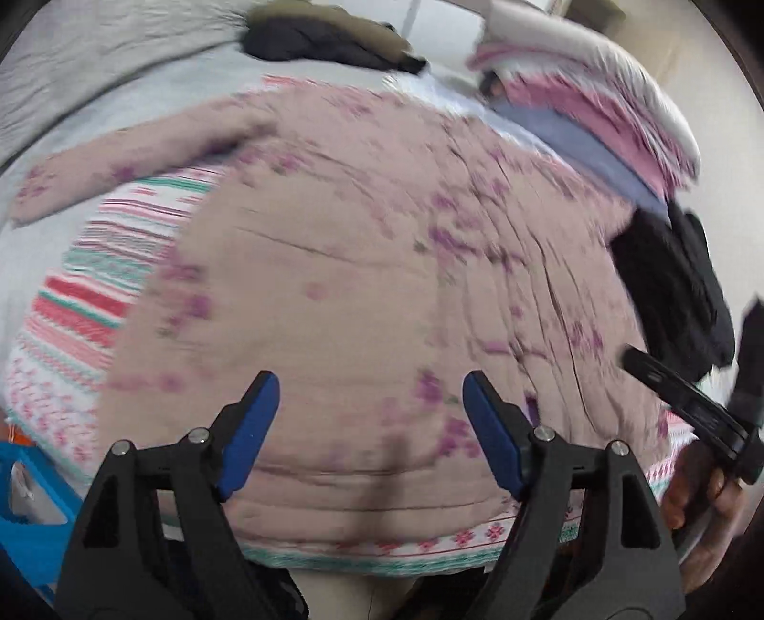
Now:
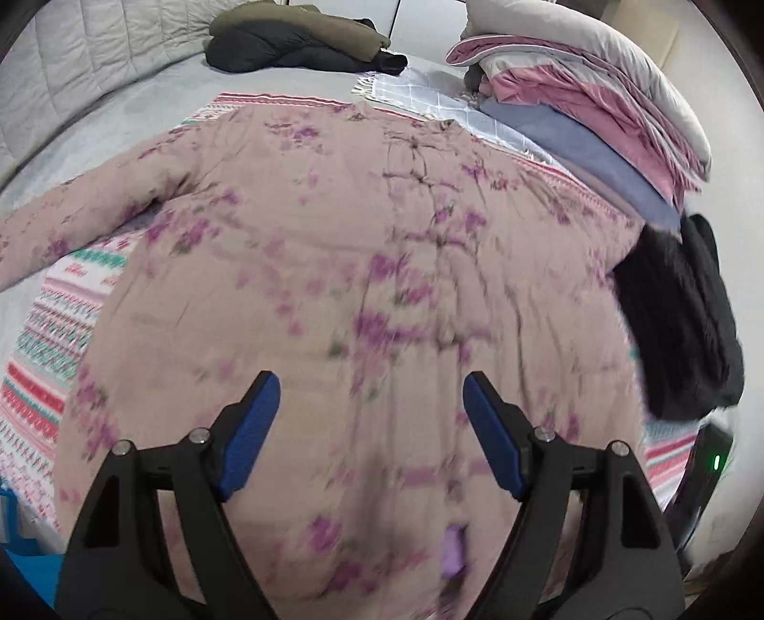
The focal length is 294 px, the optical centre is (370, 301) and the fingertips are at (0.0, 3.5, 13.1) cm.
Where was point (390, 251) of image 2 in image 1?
[445, 193]
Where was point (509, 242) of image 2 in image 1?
[528, 204]
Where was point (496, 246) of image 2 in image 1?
[519, 206]
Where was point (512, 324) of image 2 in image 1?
[538, 255]
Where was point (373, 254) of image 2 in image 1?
[434, 193]
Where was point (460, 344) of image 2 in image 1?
[504, 261]
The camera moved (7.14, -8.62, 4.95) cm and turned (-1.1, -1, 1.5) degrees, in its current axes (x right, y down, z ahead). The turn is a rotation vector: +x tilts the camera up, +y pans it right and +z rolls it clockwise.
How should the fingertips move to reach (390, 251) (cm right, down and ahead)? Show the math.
Same point in image 1: (445, 193)
Lens distortion: too large to triangulate
Depth ≈ 26.1 cm
Right of the camera = (x − centre x) × depth ÷ focal length = (390 − 370) × 26.1 ÷ 294 = 1.8 cm
Down from the camera = (y − centre y) × depth ÷ focal length = (251 − 301) × 26.1 ÷ 294 = -4.4 cm
From the fingertips = (right, down, depth) − fingertips = (1.8, -4.4, 26.1) − (0.0, 3.5, 13.1) = (1.8, -7.9, 13.0) cm
Between the fingers? no
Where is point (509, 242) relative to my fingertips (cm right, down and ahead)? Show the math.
Same point in image 1: (528, 204)
Lens distortion: too large to triangulate
Depth ≈ 31.0 cm
Right of the camera ≈ 16.2 cm
Down from the camera ≈ -6.9 cm
From the fingertips = (right, down, depth) − fingertips = (16.2, -6.9, 31.0) − (0.0, 3.5, 13.1) = (16.2, -10.4, 17.9) cm
Between the fingers? no
